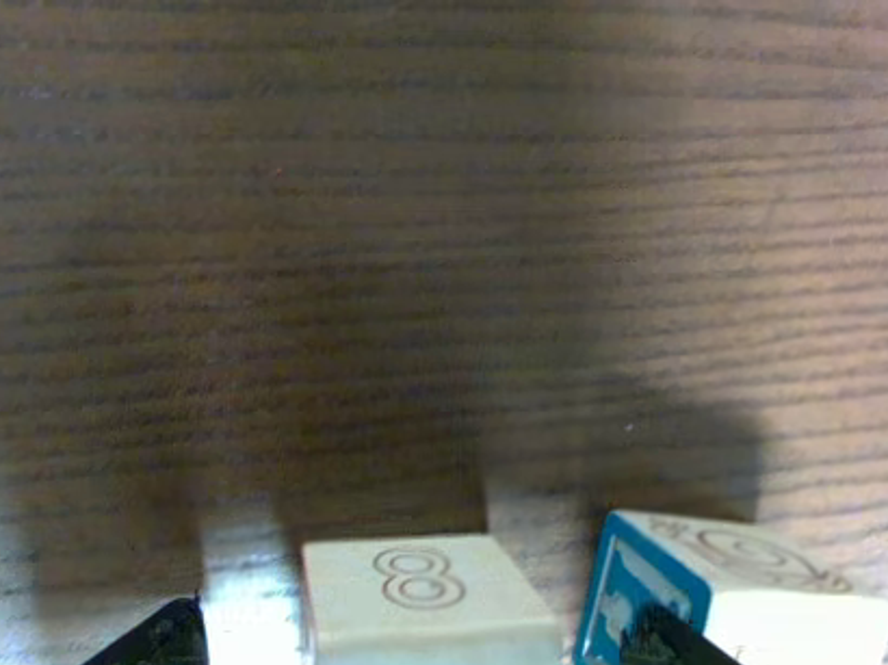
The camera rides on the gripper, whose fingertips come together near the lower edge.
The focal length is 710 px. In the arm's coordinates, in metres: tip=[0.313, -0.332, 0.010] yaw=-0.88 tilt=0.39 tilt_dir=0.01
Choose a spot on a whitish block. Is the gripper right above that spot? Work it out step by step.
Whitish block: at (427, 648)
Spot straight below the gripper: (409, 640)
Offset right in the picture ≈ -0.002 m
Offset up in the picture ≈ 0.010 m
Picture right, in the arm's axes = (cos(yaw), sin(yaw)) = (cos(-0.88), sin(-0.88)) = (0.637, -0.771)
Picture up, in the arm's axes = (-sin(yaw), cos(yaw)) = (0.771, 0.637)
Move = offset right × picture right + offset up × picture up = -0.002 × (0.637, -0.771) + 0.010 × (0.771, 0.637) = (0.006, 0.008) m
Target = tip + move = (0.313, -0.332) + (0.006, 0.008) = (0.319, -0.324) m
Length of the move = √(0.006² + 0.008²) = 0.010 m
Lined up (within 0.02 m)? 0.010 < 0.02, so yes
